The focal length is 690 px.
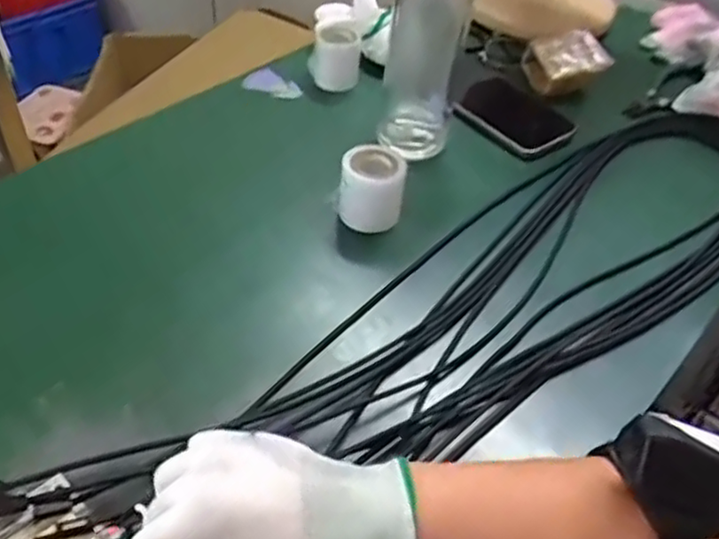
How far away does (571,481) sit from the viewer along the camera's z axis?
33.3 centimetres

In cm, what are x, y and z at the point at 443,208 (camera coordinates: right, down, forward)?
(8.1, -5.9, 67.6)

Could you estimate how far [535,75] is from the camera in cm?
72.7

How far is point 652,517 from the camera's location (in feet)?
1.02

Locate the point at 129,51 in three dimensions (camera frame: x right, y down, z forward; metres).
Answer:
(-0.558, -0.529, 1.659)

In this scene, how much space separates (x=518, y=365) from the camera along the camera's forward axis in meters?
0.48

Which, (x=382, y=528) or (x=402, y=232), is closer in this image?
(x=382, y=528)

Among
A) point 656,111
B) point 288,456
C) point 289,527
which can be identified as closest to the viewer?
point 289,527

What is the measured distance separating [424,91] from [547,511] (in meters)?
0.41

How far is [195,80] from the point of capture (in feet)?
4.93

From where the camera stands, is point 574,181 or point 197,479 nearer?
point 197,479

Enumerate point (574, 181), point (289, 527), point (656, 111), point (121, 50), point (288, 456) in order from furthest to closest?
1. point (121, 50)
2. point (656, 111)
3. point (574, 181)
4. point (288, 456)
5. point (289, 527)

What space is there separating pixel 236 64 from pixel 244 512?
1.28 m

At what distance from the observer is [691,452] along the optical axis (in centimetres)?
30.1

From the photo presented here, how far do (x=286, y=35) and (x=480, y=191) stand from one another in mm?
860

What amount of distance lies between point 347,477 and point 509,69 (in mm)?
584

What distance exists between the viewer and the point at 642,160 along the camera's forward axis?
799 millimetres

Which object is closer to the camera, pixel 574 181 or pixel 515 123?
pixel 574 181

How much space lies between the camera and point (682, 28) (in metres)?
0.83

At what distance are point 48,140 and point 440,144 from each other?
4.000ft

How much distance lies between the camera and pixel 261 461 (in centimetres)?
31.6

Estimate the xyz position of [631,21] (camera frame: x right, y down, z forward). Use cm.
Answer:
(32.1, -29.3, 83.3)

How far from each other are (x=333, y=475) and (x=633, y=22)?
0.73m
